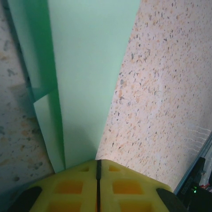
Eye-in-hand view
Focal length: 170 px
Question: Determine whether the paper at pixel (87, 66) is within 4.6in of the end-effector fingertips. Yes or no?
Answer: yes

